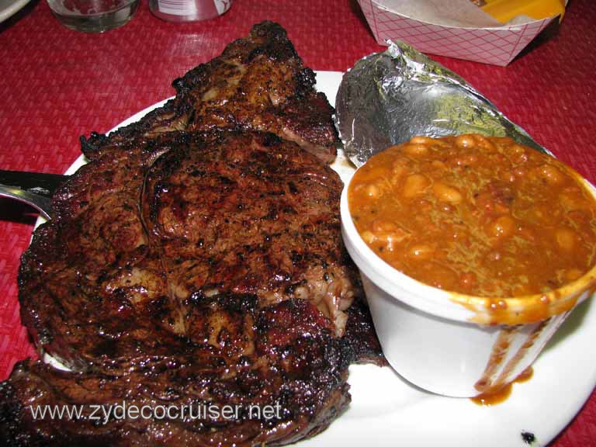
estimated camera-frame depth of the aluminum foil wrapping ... 0.40 meters
